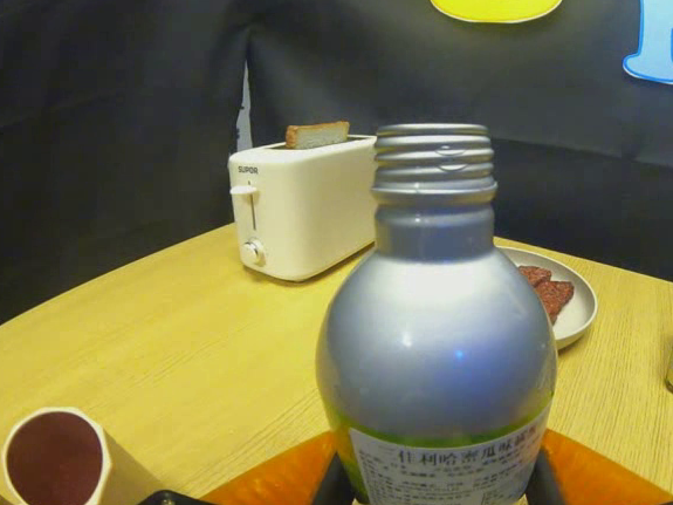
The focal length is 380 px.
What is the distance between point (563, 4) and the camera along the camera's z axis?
1.428 ft

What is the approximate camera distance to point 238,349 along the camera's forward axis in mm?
347

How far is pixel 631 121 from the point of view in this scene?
0.430 m

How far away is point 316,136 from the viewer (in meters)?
0.482

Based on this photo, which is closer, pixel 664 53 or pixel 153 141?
pixel 664 53

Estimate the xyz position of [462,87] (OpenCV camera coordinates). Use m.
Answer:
(0.209, -0.355, 0.620)

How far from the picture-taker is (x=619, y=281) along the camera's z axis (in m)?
0.374

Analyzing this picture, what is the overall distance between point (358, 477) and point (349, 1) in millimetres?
963

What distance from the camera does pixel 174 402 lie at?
282 mm

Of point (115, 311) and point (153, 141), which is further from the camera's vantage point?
point (153, 141)

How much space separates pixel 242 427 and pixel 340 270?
278 millimetres

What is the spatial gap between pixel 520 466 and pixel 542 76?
0.659 m

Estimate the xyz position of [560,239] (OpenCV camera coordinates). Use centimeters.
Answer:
(37.5, -3.1, 57.2)

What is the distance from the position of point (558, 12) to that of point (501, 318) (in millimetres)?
693

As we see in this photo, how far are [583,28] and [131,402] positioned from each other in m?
0.822

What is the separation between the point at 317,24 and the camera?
2.606 ft

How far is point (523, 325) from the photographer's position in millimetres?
74

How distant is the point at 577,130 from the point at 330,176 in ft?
1.333

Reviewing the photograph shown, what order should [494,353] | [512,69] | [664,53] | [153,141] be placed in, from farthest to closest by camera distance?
[153,141], [512,69], [664,53], [494,353]

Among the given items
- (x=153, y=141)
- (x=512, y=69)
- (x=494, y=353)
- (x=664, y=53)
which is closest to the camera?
(x=494, y=353)

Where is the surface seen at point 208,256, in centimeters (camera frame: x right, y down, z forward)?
(-20.5, 0.3, 58.8)

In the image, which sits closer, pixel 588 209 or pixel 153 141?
pixel 588 209

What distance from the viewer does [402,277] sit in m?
0.080
